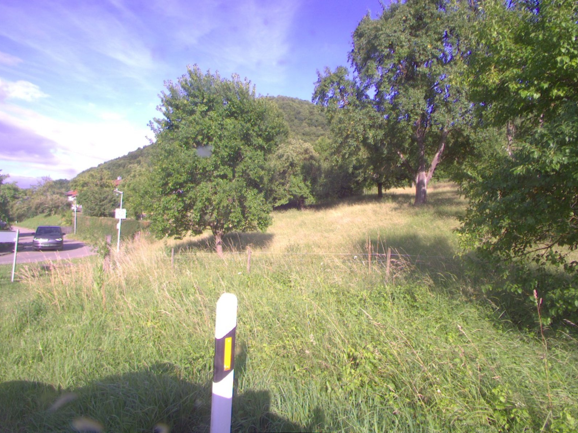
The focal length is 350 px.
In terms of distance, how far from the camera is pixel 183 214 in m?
16.3

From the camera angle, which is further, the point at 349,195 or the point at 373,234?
the point at 349,195

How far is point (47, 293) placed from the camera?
6223 millimetres

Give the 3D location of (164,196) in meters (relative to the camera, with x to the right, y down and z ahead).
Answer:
(-4.61, -0.72, 13.21)

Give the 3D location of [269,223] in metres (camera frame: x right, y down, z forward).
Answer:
(-0.76, 0.26, 13.74)

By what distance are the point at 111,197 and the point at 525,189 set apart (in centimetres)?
6126

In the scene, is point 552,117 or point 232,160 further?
point 232,160

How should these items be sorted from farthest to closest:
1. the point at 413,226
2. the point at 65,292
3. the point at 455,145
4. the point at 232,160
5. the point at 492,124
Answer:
the point at 455,145 → the point at 413,226 → the point at 232,160 → the point at 65,292 → the point at 492,124

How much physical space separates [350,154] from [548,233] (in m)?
21.6

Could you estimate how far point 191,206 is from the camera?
14.2 meters

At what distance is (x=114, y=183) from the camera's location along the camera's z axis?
66314 mm

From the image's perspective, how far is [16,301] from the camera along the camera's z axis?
25.6ft

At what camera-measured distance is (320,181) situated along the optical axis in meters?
36.1

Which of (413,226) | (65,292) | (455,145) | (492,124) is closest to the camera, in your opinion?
(492,124)

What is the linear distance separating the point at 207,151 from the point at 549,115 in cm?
1180

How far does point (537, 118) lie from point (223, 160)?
10318 mm

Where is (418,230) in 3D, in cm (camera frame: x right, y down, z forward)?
(612, 61, 1670)

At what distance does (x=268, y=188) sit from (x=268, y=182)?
0.26 m

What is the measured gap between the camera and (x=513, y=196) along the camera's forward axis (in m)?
4.51

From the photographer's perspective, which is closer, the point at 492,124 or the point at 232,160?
the point at 492,124

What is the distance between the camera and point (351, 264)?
9571 millimetres

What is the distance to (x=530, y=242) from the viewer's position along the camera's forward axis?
17.1 feet

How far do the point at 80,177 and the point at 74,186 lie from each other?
195 cm
